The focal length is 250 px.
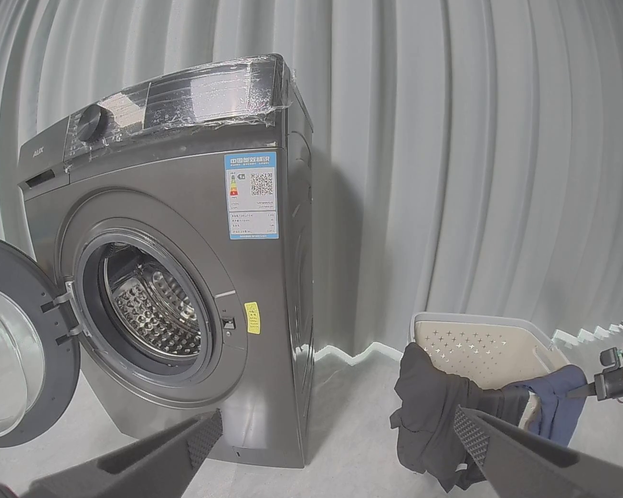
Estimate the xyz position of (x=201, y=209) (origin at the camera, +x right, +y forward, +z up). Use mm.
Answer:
(-150, 328, 57)

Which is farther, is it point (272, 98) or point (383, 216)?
point (383, 216)

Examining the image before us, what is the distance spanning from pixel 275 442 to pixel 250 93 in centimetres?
64.2

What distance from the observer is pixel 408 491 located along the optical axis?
1.310ft

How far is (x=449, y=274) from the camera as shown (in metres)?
0.889

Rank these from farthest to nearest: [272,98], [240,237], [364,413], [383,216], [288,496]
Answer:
[383,216] → [364,413] → [288,496] → [240,237] → [272,98]

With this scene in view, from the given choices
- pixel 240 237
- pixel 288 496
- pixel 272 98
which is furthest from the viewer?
pixel 288 496

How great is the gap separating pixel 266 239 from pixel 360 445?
642 mm

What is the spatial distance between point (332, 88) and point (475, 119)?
1.652 feet

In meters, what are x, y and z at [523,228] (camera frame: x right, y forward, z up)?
(0.848, 0.801, 0.116)

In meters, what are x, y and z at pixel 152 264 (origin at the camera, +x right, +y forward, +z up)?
(-0.497, 0.708, -0.034)

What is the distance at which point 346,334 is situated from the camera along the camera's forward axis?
3.117 ft

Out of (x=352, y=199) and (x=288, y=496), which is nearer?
(x=288, y=496)

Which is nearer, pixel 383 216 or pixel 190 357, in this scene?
pixel 190 357

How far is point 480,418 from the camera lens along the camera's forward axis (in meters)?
0.068

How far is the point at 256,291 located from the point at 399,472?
61.1 centimetres

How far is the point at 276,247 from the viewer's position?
1.093 feet

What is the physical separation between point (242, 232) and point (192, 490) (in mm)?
669

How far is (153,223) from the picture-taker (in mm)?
351

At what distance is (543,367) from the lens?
43.6cm

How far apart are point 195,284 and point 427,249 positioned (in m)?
0.754

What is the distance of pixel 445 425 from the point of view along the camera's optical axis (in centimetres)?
34.8

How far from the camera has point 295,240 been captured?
398mm
